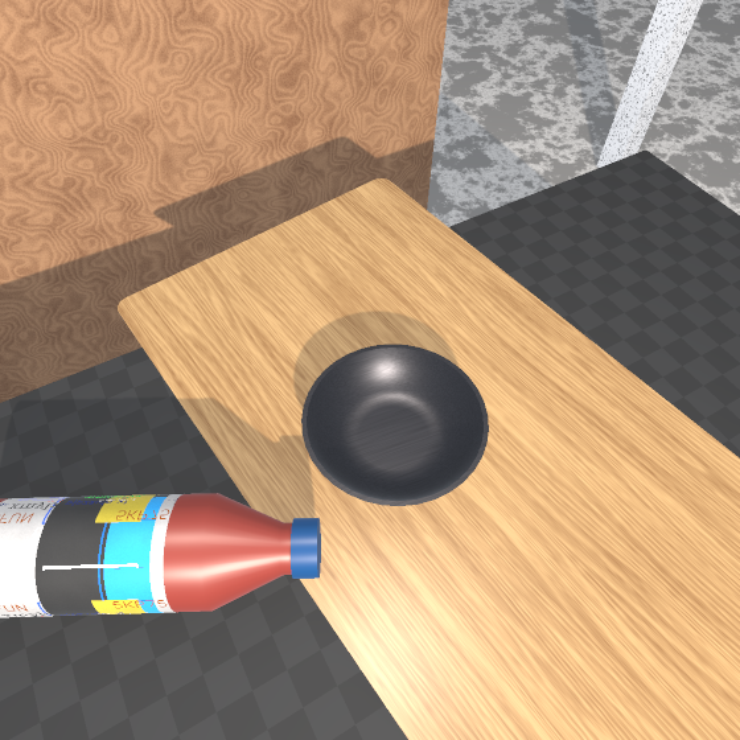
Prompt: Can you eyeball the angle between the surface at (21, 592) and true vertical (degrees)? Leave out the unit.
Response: 37

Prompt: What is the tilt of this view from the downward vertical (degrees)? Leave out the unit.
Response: 36

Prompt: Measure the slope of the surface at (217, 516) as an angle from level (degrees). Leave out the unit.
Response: 31

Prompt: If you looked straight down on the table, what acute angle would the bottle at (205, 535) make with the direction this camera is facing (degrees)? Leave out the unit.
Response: 88

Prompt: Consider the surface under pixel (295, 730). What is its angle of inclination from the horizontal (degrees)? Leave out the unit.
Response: 0

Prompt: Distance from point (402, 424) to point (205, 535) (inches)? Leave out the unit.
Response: 5.7

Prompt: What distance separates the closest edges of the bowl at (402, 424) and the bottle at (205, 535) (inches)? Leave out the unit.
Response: 0.8

